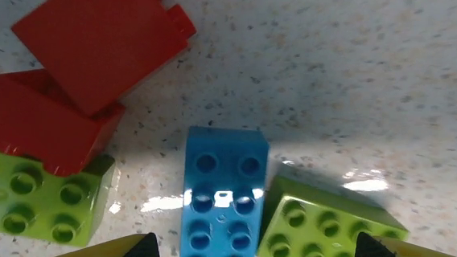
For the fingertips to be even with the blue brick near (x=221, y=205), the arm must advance 3 cm.
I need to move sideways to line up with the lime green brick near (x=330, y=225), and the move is 3 cm right.
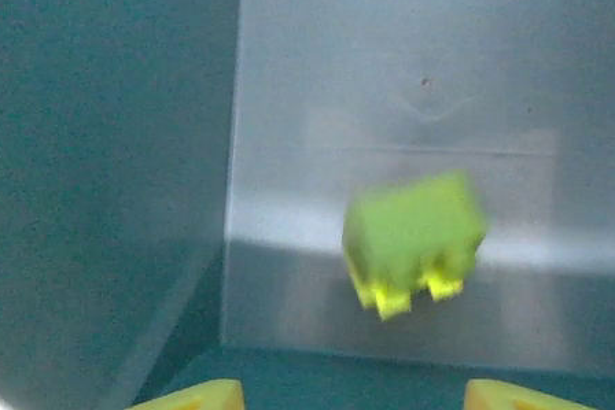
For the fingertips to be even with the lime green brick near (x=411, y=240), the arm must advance 6 cm.
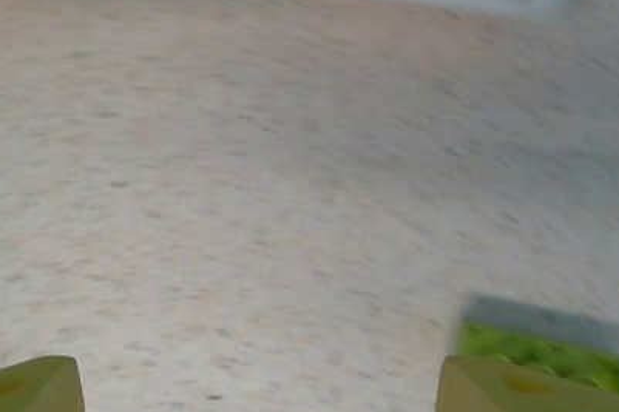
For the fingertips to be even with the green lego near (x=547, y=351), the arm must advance 11 cm.
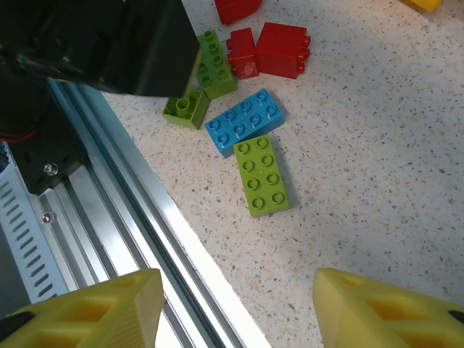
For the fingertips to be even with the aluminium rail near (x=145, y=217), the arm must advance 15 cm.
